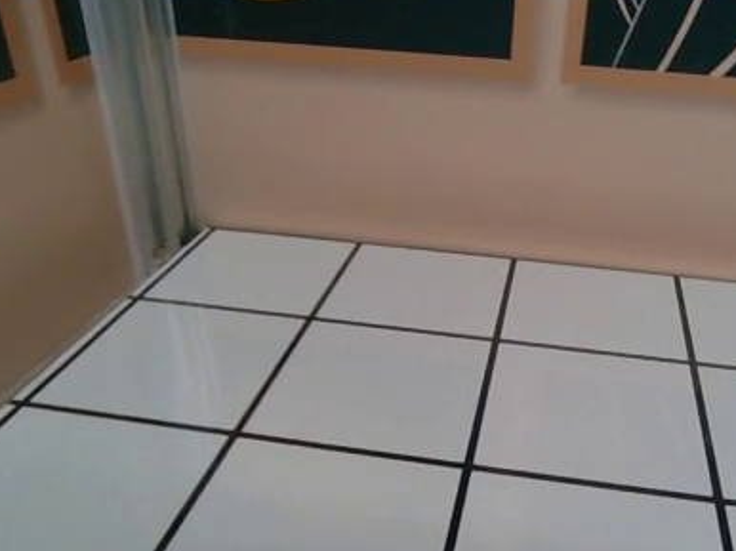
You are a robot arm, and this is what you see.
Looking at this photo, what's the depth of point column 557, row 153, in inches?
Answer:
18.6
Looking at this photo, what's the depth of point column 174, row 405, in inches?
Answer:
13.6
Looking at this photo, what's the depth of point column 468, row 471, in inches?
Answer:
11.7
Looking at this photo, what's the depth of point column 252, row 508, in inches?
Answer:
11.2
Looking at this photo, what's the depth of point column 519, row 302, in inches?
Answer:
16.6
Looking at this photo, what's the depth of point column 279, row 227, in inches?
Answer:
21.5
